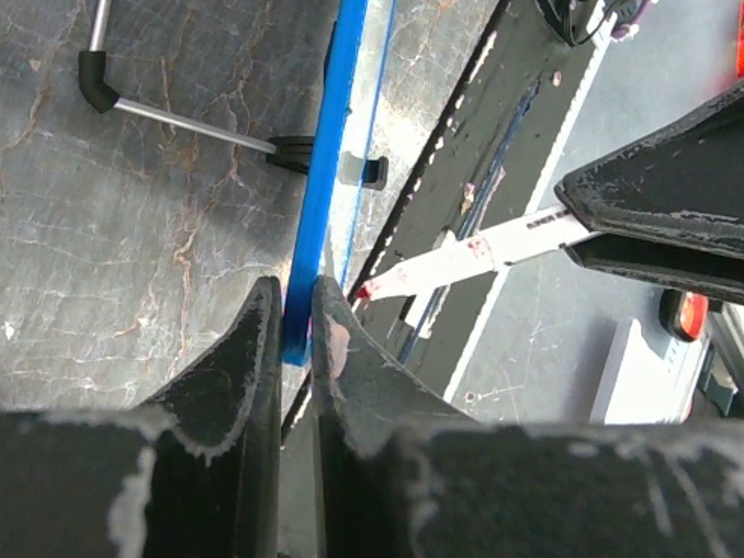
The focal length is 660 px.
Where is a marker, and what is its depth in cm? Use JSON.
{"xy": [546, 230], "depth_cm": 14.6}
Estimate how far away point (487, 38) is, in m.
0.45
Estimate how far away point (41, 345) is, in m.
0.27
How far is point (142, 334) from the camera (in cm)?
29.8
